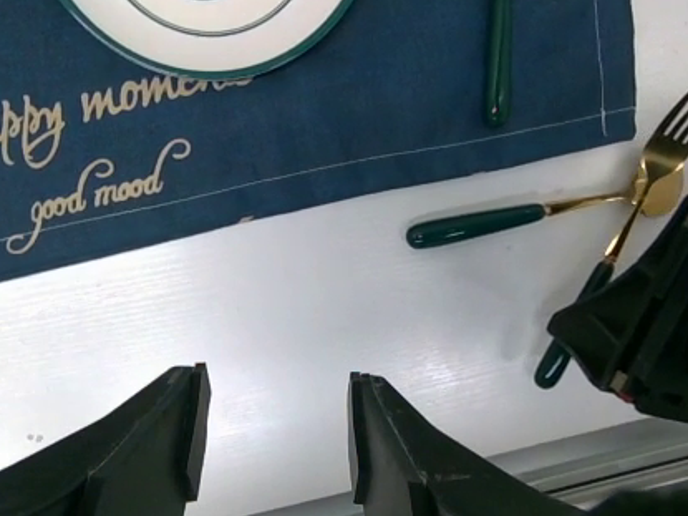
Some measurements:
pixel of the fork = (673, 150)
placemat (x, y) = (317, 126)
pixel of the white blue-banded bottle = White blue-banded bottle not visible.
